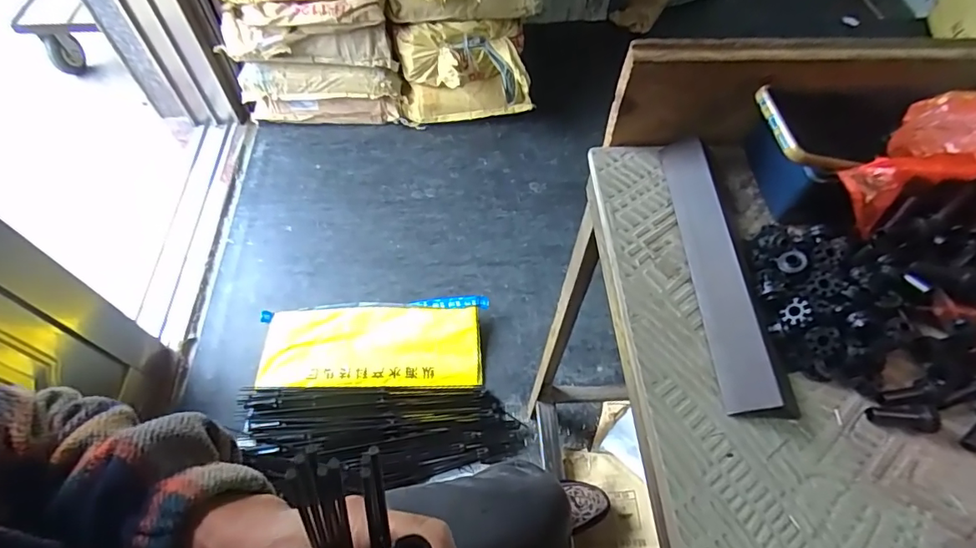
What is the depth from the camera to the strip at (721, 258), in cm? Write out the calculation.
Opposite edges: (672, 145), (755, 410)
Actual span across the line of sight ≈ 21.3 cm
Span in pixels = √((755 - 672)² + (410 - 145)²) = 278 px
Focal length ≈ 500 px
Distance from the camera = focal length · actual span / span in pixels = 500 · 21.3 / 278 = 38.3 cm
